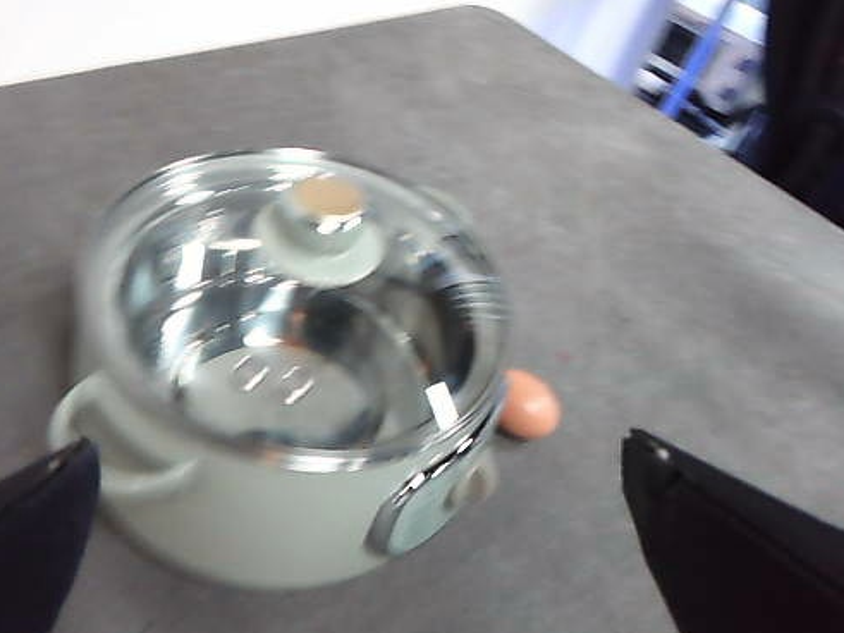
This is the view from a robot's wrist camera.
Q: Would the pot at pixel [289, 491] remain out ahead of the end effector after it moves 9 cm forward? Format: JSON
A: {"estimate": true}
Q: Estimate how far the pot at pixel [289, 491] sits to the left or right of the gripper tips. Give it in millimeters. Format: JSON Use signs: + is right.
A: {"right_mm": -33}
